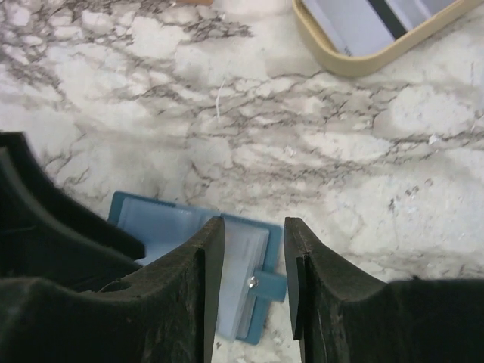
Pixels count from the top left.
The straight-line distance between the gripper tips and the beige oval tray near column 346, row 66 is 18.3 cm.
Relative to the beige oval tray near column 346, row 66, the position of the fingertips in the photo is lower.
